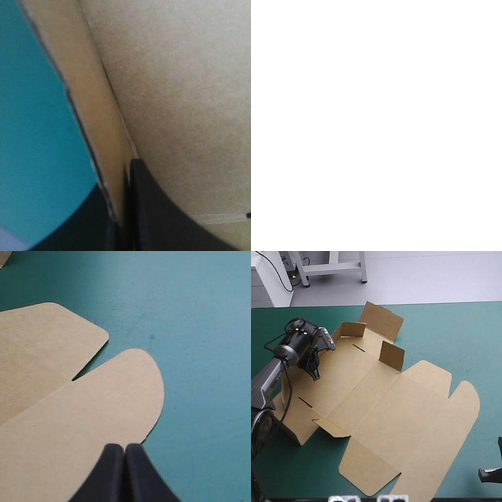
TCP to the lid near [39, 457] along tool axis (millimetres)	115
lateral correction for the lid near [39, 457] (millimetres)	left by 62
